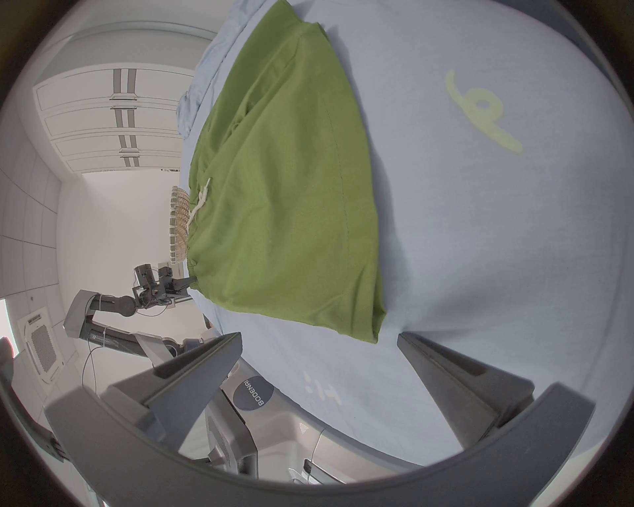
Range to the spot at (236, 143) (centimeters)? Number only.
16.7

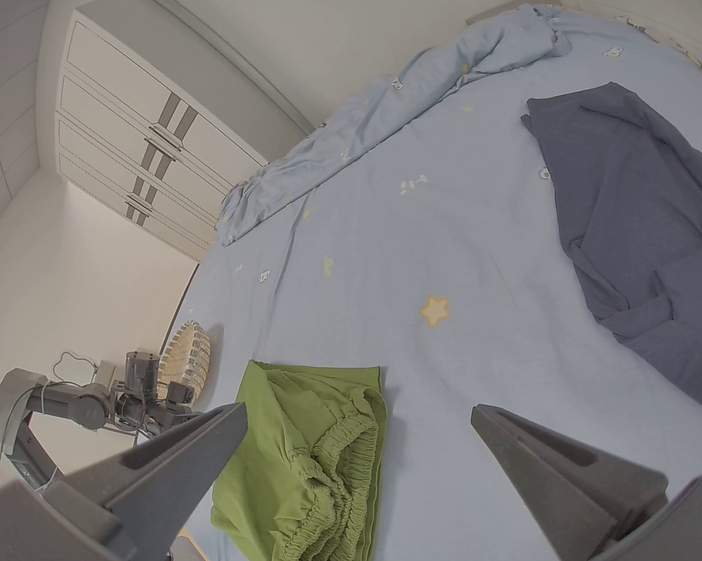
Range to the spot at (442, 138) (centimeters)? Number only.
41.9

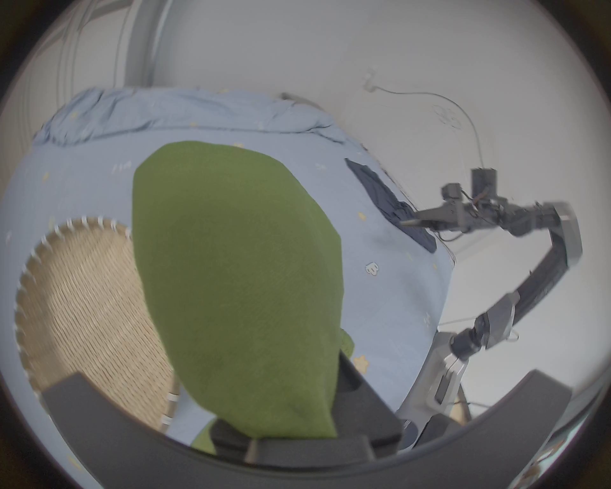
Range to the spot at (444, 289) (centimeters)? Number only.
55.8

